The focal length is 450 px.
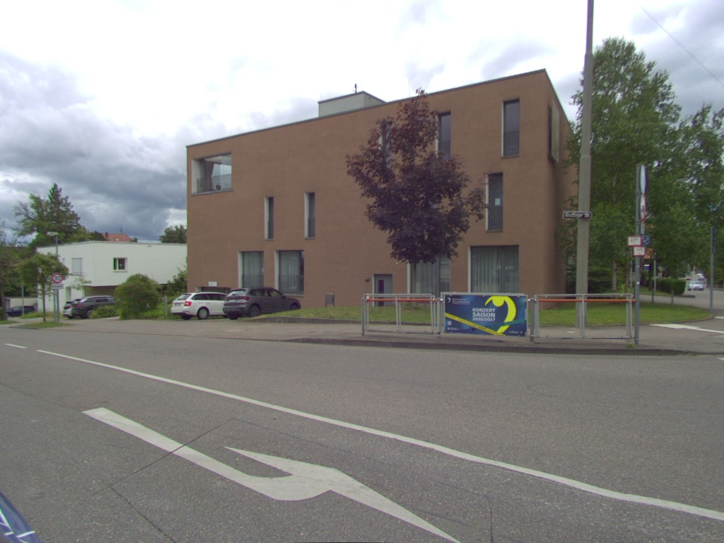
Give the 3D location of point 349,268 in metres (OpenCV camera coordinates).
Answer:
(-0.72, -0.17, 24.43)

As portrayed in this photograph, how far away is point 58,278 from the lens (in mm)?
26104

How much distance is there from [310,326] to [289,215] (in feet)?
38.9

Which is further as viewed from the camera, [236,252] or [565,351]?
[236,252]

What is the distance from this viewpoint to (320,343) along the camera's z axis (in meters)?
12.0

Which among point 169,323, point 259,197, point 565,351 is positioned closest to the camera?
point 565,351

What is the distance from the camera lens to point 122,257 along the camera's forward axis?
160 feet

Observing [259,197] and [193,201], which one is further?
[193,201]

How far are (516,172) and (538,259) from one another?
381 cm

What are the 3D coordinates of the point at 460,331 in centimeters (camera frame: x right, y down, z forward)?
(229, 135, 1055)

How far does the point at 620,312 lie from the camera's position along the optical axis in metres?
15.6

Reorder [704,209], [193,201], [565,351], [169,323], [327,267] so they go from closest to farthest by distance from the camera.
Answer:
[565,351], [704,209], [169,323], [327,267], [193,201]

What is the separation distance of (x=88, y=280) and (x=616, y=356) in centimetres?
5208

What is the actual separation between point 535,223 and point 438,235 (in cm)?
622

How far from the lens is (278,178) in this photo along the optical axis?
1057 inches

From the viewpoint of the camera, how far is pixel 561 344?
9.82 metres

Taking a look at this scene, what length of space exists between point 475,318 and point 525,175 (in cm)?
1155

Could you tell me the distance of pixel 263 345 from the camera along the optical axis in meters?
12.2

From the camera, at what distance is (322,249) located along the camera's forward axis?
25265 millimetres

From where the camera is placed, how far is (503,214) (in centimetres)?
2022

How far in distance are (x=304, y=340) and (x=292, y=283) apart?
1507 cm

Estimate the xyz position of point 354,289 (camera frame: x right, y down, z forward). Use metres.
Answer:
(-0.43, 0.93, 24.28)

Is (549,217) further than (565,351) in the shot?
Yes
